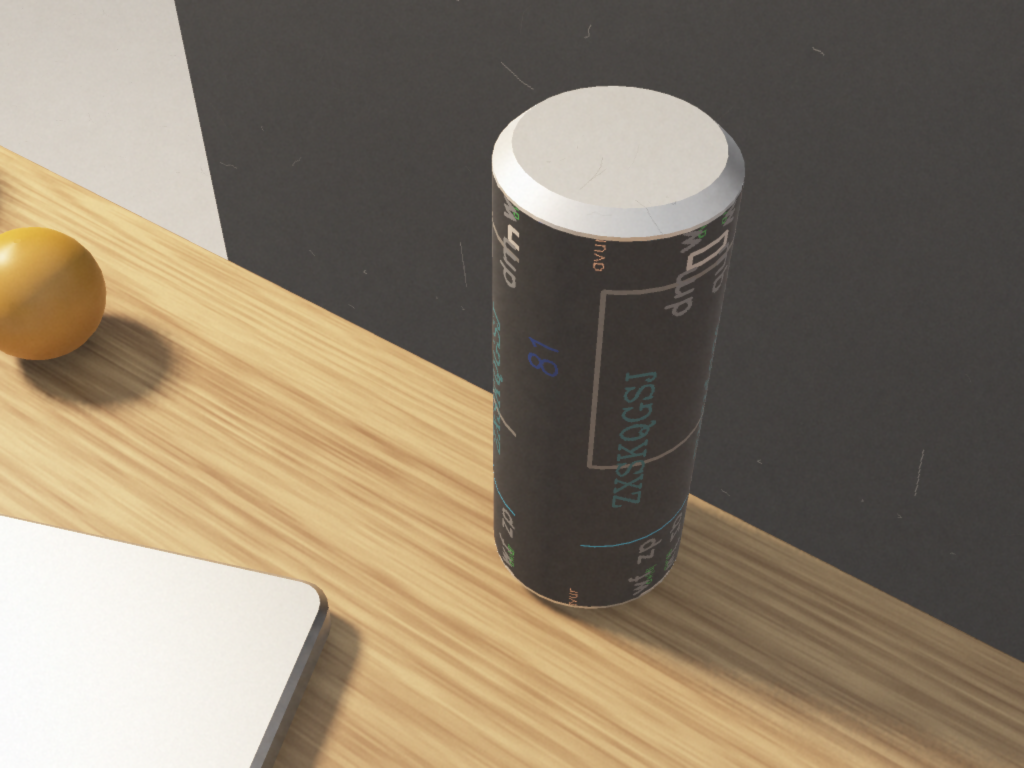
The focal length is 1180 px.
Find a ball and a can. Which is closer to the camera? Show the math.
Ball: pixel (47, 293), depth ≈ 36.4 cm
Can: pixel (604, 333), depth ≈ 24.8 cm
Depths: 24.8 < 36.4
Answer: can
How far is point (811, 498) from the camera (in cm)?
81.9
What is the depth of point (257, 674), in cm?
29.5
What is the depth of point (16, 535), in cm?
32.5
